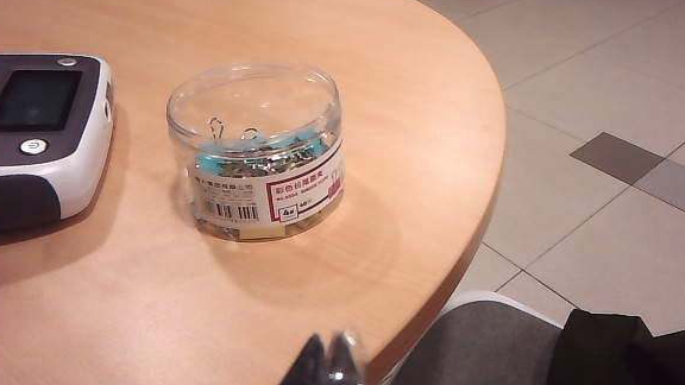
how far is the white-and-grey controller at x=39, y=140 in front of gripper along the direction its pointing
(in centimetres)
20.0 cm

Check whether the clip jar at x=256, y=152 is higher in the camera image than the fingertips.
Yes

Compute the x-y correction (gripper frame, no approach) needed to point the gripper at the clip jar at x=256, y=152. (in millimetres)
55 mm left, then 71 mm down

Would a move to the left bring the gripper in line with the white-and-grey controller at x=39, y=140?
Yes

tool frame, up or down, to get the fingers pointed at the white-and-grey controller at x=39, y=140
Down

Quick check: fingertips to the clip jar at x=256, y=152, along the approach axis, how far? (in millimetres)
171 mm

